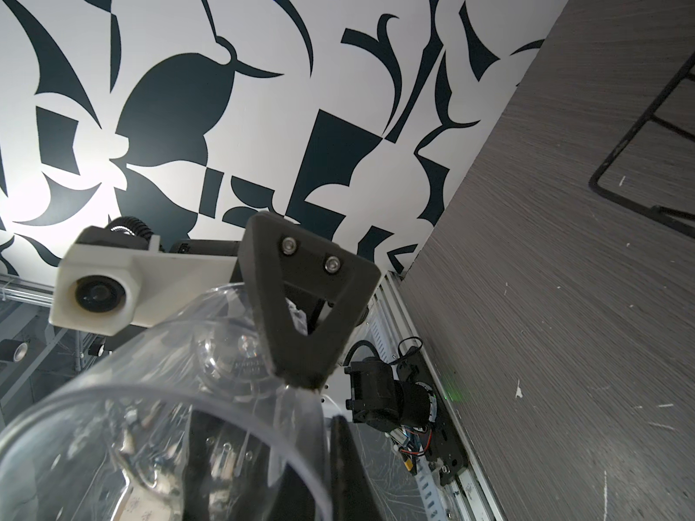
What's the depth to the spot at x=72, y=183? Measure in centimetres. No need to be exact. Leave out the unit.
50

How much more distant than the spot at x=134, y=310 is the spot at x=213, y=153? Measure in centimetres. No need to be exact. Leave out the unit.
38

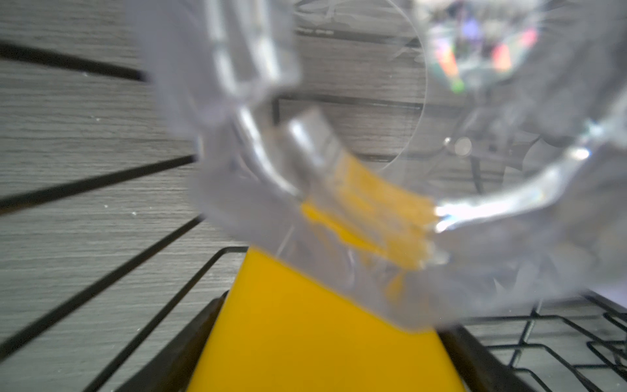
What's the depth to the spot at x=208, y=323? Measure in centimetres. No need to be exact. Leave out the unit.
7

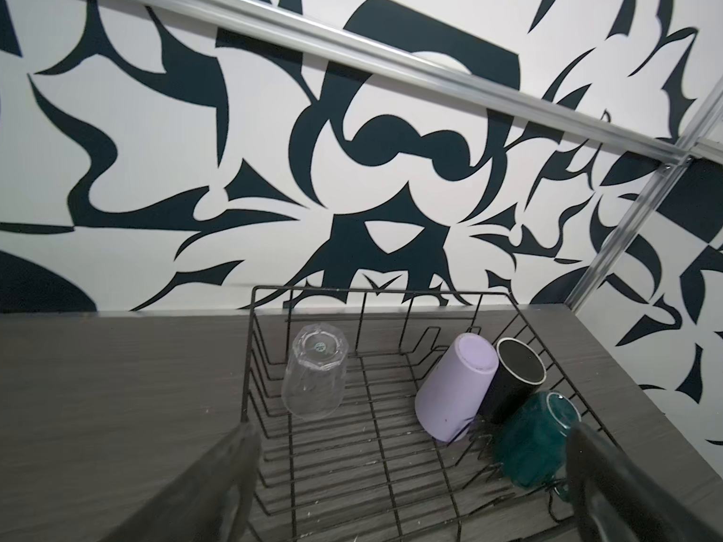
What's the depth to the spot at x=277, y=298? Measure in centimetres. No need to be exact. Leave out the unit.
60

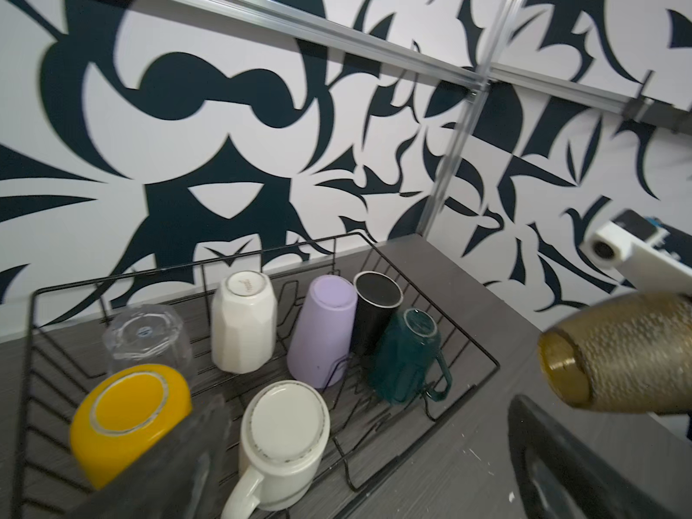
What's the depth to the spot at x=327, y=354? Measure in centimetres. No need to be exact. Leave out the unit.
37

